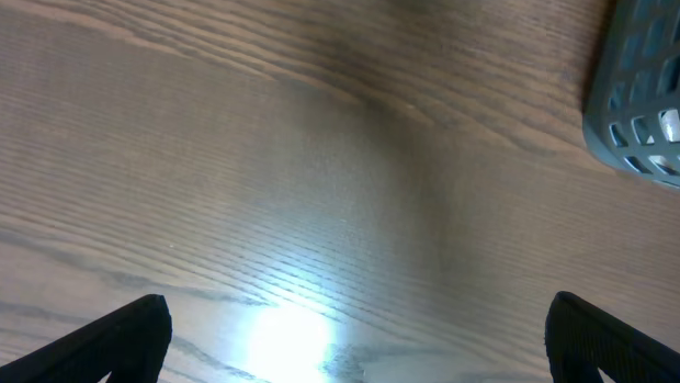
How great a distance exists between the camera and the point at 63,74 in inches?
11.65

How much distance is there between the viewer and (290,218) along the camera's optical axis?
30.0 cm

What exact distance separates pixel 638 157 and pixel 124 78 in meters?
0.395

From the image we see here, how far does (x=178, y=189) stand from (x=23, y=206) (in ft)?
0.439

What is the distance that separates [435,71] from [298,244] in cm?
18.5

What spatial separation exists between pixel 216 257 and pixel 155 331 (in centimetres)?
21.8

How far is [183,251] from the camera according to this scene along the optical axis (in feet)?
0.985

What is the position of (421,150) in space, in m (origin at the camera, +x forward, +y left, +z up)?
(0.300, -0.068, 0.034)

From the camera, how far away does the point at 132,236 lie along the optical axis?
300 mm

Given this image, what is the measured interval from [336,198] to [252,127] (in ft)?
0.300

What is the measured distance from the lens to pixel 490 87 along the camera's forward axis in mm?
299

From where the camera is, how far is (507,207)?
0.988 feet

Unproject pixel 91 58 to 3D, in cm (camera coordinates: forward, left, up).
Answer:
(29.6, 21.0, 11.2)

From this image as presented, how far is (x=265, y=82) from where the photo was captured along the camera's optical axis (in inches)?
11.71

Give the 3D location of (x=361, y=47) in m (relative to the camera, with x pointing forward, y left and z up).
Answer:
(0.297, -0.018, 0.120)

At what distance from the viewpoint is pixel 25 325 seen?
11.86 inches

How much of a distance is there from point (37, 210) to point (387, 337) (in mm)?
317

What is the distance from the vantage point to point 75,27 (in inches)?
11.63
